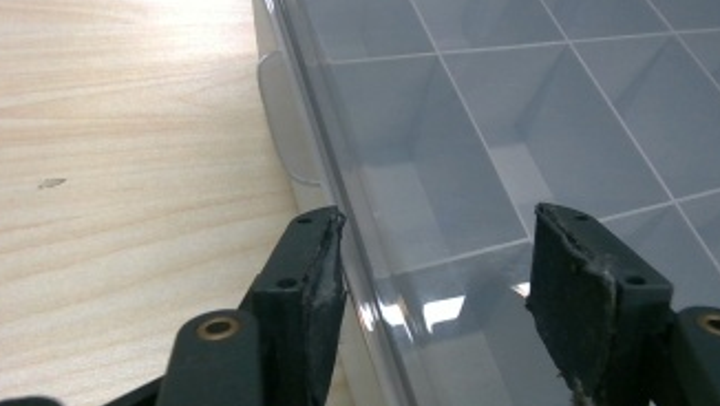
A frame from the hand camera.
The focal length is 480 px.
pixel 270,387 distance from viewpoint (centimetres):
7.3
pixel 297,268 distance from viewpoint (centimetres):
7.7
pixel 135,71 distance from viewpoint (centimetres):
22.6
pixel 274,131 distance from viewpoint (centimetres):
21.1
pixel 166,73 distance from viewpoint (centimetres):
22.8
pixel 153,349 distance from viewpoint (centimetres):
16.9
